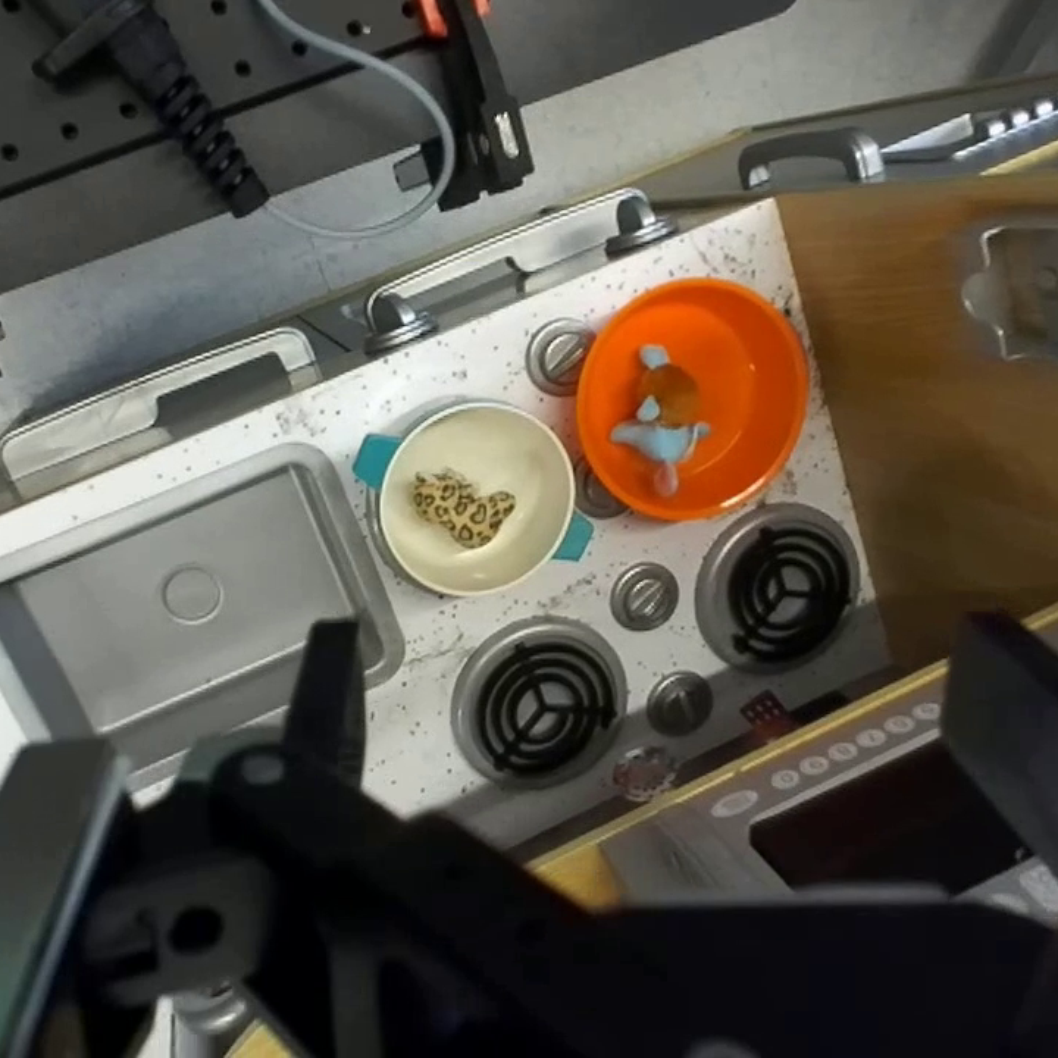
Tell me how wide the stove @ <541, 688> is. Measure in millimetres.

~131 mm

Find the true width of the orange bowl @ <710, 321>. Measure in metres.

~0.153 m

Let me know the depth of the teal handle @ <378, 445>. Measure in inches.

~27.9 in

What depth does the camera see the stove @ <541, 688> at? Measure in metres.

~0.810 m

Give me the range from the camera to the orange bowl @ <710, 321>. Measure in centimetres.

~72.7 cm

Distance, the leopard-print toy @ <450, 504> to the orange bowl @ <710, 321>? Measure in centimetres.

~21.5 cm

